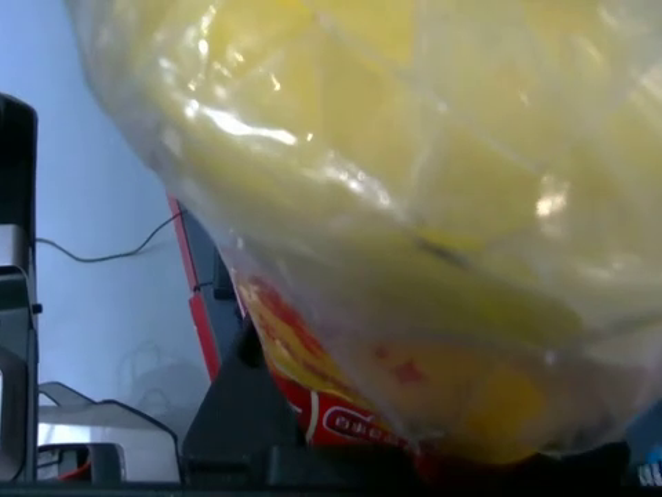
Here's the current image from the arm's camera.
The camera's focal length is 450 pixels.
Depth estimate for point x=184, y=225, please.
a: 0.74 meters b: 1.29 meters
Answer:
b
Is point x=105, y=166 less than 3.5 meters from the camera?
a: Yes b: No
Answer:
a
What's the depth to point x=148, y=301?
a: 1.19 meters b: 2.47 meters
Answer:
a
Need to know the nearer one: point x=155, y=352 or point x=178, y=239.
a: point x=155, y=352 b: point x=178, y=239
Answer:
a
What distance separates point x=178, y=307 from the camera?
a: 0.65 meters b: 1.19 meters c: 0.35 meters d: 0.19 meters
Answer:
b
How far is point x=178, y=307 to point x=184, y=225?
a: 0.24 meters b: 0.35 meters
Answer:
a
What's the distance from my viewpoint to point x=83, y=155?
a: 1.44 meters b: 2.99 meters c: 1.00 meters d: 2.07 meters
Answer:
a
